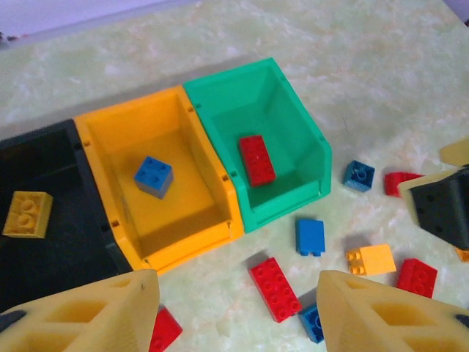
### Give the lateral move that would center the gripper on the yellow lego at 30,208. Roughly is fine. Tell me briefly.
Probably 9 inches left.

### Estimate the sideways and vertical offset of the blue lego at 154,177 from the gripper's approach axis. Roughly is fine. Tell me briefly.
It's 4 inches left and 3 inches down.

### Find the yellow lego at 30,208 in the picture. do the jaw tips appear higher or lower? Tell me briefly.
In the picture, the jaw tips appear lower than the yellow lego at 30,208.

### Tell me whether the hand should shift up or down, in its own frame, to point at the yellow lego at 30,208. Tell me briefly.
Go down.

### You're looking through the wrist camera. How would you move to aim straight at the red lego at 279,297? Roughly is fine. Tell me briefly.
Shift 2 inches right and 8 inches down.

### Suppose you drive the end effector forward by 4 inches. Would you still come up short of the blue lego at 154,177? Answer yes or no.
yes

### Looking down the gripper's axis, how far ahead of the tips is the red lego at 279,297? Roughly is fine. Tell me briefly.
6 inches from the fingertips.

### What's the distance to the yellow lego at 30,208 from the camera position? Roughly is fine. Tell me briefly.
Roughly 12 inches.

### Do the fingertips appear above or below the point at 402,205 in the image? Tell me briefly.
In the image, the fingertips are below the point at 402,205.

